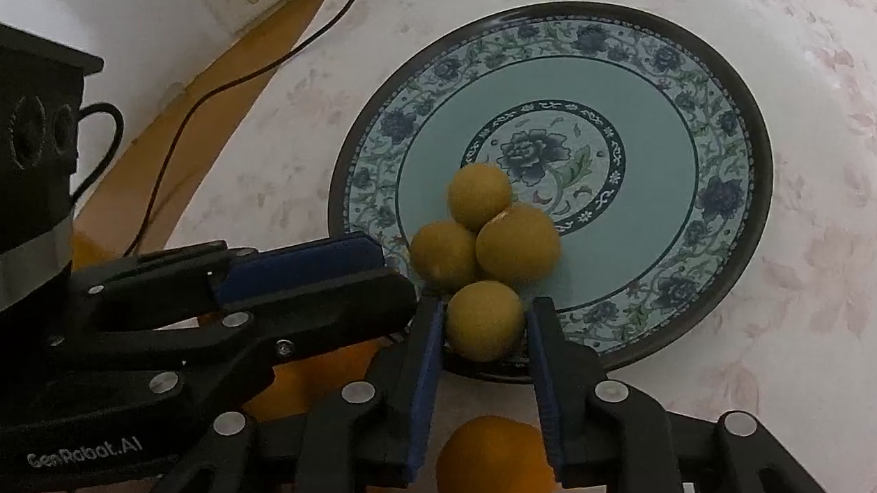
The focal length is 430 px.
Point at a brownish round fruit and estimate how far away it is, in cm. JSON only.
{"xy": [480, 193], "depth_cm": 14.7}
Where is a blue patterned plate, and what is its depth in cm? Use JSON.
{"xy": [616, 124], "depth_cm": 17.0}
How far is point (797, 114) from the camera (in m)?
0.15
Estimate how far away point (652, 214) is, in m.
0.14
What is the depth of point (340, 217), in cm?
17.0
